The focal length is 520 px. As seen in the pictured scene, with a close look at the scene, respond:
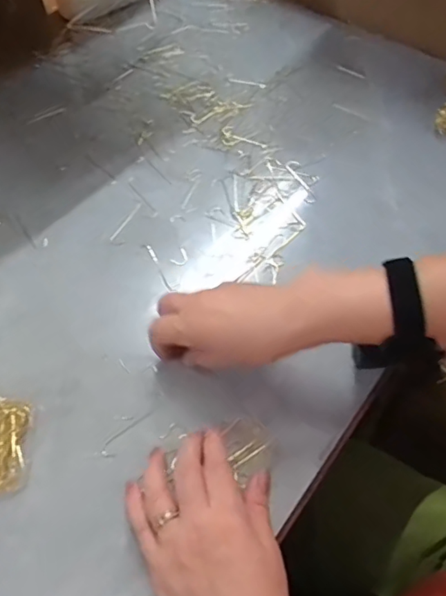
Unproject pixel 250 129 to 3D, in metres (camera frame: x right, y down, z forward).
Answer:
(0.035, -0.211, 0.640)

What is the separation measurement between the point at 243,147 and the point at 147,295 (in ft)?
0.75

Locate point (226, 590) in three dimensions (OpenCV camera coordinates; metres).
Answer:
(0.003, 0.173, 0.326)

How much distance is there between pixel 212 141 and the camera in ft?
2.03

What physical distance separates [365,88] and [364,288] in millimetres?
426

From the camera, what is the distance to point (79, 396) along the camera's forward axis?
1.472 ft

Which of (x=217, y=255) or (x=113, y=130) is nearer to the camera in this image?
(x=217, y=255)

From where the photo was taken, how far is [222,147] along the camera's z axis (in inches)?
24.12

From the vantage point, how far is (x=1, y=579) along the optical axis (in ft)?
1.26

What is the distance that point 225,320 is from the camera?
0.39 meters

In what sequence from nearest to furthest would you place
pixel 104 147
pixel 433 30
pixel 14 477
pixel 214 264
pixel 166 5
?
pixel 14 477 → pixel 214 264 → pixel 104 147 → pixel 433 30 → pixel 166 5

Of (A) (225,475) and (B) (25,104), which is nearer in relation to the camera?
(A) (225,475)

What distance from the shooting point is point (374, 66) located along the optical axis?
68.1 cm

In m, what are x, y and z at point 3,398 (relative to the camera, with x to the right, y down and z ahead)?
(-0.179, 0.081, 0.445)

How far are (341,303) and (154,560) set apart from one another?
8.27 inches

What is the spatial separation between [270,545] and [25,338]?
10.74 inches

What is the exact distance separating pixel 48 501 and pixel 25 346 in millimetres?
135

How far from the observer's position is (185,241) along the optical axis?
1.752ft

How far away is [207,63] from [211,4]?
0.535 ft

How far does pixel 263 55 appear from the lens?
2.374ft

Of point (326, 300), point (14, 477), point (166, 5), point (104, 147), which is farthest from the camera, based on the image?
point (166, 5)

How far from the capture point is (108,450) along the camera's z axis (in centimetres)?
42.6

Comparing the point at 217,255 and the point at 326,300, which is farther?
the point at 217,255
